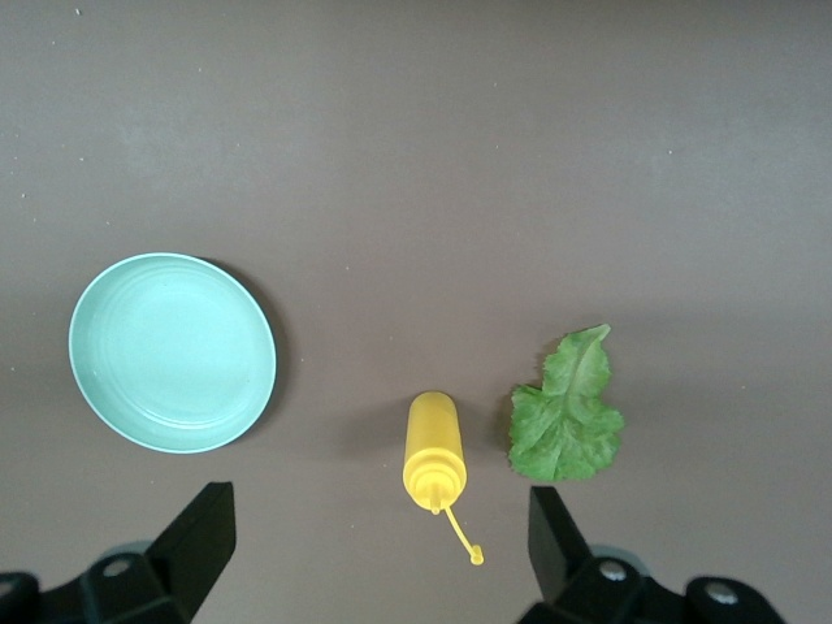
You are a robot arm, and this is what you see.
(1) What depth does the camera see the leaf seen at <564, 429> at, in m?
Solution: 0.500 meters
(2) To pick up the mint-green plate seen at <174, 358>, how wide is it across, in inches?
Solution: 7.8 inches
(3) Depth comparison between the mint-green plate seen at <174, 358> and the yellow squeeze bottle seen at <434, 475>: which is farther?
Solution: the mint-green plate
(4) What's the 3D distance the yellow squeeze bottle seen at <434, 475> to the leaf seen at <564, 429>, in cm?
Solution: 19.3 centimeters
